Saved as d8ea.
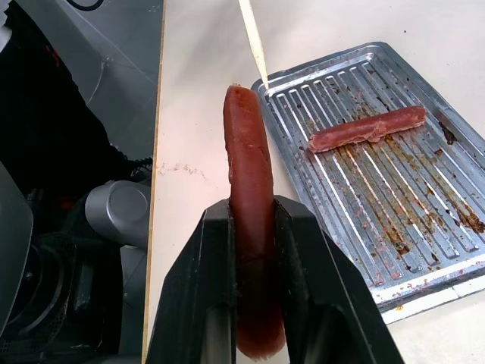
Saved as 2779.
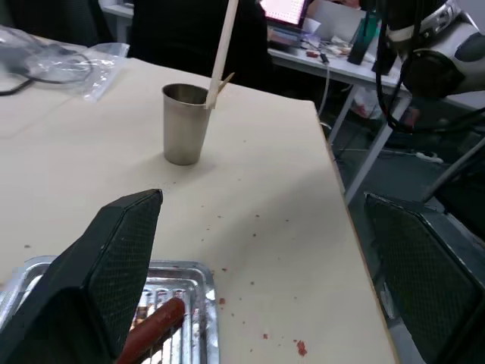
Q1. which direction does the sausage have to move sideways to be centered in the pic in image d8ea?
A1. Left.

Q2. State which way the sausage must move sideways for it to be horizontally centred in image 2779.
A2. Right.

